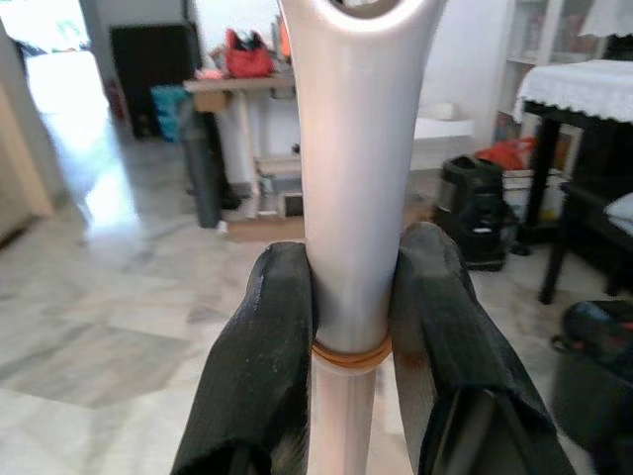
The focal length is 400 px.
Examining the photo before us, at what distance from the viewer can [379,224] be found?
0.254 feet

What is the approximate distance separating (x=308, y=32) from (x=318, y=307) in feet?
0.184

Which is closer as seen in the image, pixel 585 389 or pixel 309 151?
pixel 309 151

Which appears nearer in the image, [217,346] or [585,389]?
[217,346]

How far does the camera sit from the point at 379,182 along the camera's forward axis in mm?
73

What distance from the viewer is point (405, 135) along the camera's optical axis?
7.1 centimetres

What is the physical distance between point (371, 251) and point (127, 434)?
3.809 feet

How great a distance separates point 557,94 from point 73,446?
67.59 inches

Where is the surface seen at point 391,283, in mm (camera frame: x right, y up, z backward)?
(16, -11, -90)

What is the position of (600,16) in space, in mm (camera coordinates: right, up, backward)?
(952, 738, -1349)

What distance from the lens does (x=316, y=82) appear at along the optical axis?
0.217 ft

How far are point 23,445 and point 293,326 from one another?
1.275 metres

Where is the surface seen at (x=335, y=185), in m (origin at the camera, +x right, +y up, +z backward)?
(0.003, 0.009, -0.073)

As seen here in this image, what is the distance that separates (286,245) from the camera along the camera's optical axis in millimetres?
94

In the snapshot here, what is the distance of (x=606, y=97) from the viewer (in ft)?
3.674

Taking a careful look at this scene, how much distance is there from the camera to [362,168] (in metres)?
0.071

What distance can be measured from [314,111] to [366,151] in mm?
11

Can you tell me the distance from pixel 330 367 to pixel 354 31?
0.076m

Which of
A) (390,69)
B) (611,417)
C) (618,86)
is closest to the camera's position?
(390,69)

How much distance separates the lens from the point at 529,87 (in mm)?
1414

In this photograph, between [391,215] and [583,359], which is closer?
[391,215]

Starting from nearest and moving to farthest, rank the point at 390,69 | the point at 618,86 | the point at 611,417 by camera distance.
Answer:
the point at 390,69 < the point at 611,417 < the point at 618,86

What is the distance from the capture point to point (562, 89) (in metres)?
1.276
